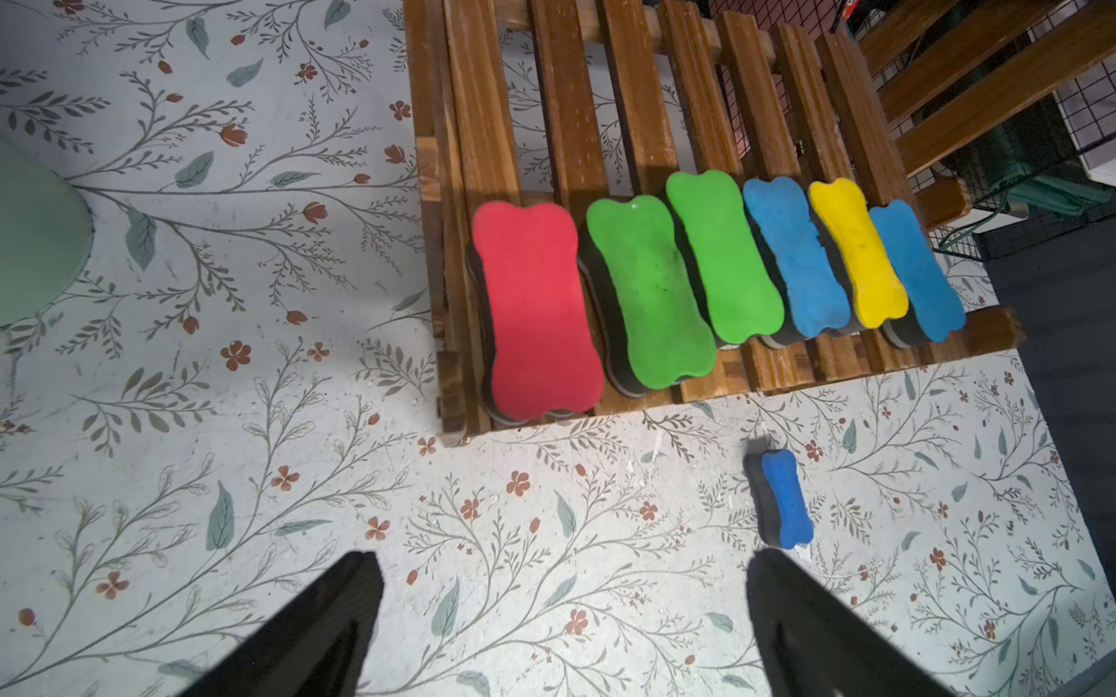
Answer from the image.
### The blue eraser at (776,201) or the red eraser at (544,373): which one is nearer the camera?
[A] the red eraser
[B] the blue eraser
A

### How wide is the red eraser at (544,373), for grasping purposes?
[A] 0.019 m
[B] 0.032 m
B

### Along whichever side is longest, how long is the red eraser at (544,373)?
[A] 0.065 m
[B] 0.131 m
A

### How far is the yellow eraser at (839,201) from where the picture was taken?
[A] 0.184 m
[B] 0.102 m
A

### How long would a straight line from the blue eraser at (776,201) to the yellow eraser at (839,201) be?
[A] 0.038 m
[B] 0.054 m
A

